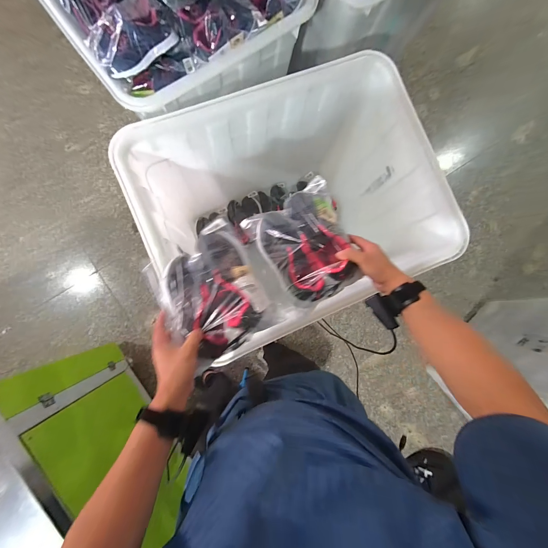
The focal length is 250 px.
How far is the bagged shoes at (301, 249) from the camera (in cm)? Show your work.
Edges: (286, 198), (342, 289)
Actual size: about 25.4 cm
Apparent size = sqrt((342 - 286)^2 + (289 - 198)^2) = 107 px
Depth = focal length * actual size / apparent size = 250 * 25.4 / 107 = 59.3 cm
